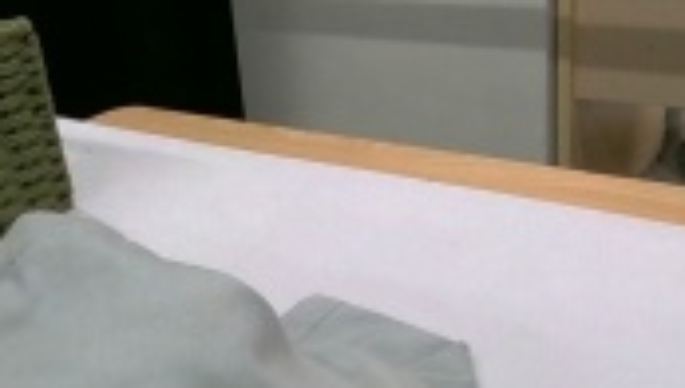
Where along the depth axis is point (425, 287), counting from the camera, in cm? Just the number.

40.8

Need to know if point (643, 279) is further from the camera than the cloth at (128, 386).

yes

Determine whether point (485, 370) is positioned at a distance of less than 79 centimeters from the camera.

yes

